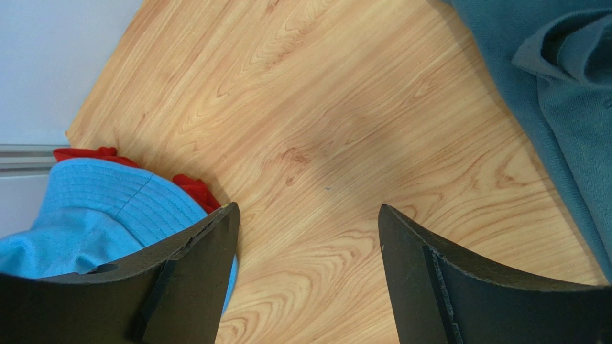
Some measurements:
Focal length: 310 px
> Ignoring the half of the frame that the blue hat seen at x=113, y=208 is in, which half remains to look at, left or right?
right
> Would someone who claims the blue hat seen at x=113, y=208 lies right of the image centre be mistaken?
yes
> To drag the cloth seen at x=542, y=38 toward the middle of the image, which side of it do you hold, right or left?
left
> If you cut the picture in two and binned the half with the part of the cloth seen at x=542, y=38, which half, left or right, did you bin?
right
